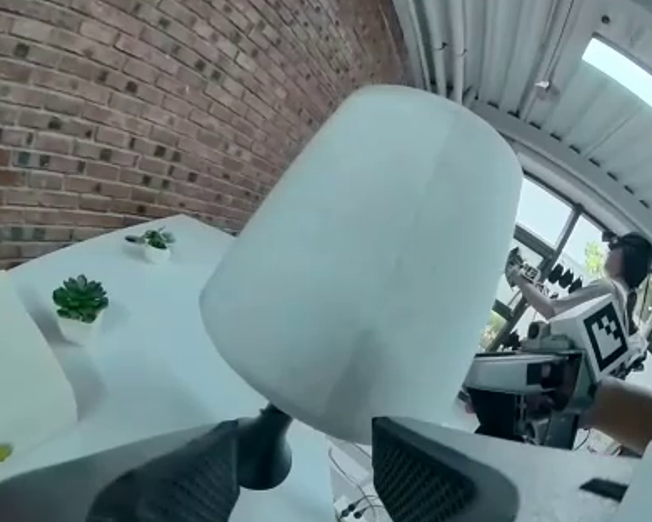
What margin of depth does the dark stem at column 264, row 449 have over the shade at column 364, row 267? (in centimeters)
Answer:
11.7 cm
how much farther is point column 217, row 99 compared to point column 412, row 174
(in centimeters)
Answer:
80.2 cm
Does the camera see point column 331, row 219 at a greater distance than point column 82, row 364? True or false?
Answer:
false
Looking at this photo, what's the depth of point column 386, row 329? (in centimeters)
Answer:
11.0 cm
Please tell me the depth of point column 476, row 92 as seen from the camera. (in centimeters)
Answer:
245.0 cm
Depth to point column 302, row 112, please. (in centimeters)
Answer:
136.9 cm
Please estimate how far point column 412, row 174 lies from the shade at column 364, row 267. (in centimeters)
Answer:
5.2 cm
